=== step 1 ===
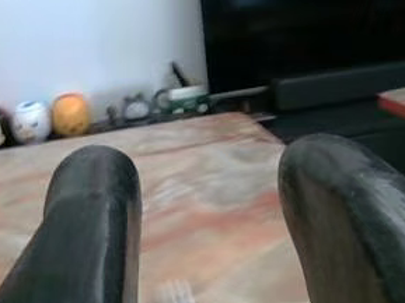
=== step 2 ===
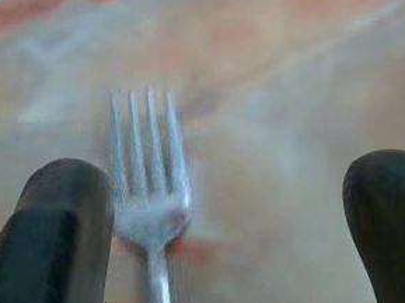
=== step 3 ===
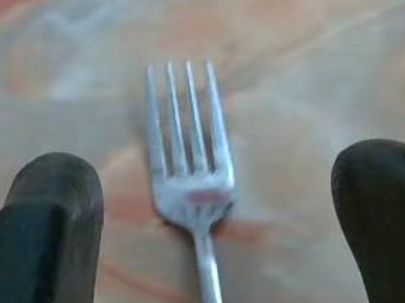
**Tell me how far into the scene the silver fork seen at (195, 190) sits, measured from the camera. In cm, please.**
Roughly 15.0 centimeters.

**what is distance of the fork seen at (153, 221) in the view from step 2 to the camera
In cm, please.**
Roughly 15.7 centimeters.

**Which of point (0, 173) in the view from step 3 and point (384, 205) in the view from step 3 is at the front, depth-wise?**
Point (384, 205) in the view from step 3.

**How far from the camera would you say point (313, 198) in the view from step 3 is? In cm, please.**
Roughly 14.6 centimeters.

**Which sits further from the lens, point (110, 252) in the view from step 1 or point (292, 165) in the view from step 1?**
Point (292, 165) in the view from step 1.

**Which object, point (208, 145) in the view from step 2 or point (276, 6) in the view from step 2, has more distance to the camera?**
Point (276, 6) in the view from step 2.

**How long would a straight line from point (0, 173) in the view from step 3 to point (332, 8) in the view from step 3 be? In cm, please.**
Roughly 12.5 centimeters.

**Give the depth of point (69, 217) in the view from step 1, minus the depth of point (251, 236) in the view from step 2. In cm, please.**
-8.3 centimeters.

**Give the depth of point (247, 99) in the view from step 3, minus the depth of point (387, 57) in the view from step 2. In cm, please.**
-3.1 centimeters.

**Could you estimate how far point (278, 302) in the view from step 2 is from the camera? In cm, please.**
Roughly 13.9 centimeters.

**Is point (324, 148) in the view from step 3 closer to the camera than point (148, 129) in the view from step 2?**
Yes.

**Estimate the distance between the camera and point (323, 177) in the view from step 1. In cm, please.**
Roughly 8.3 centimeters.

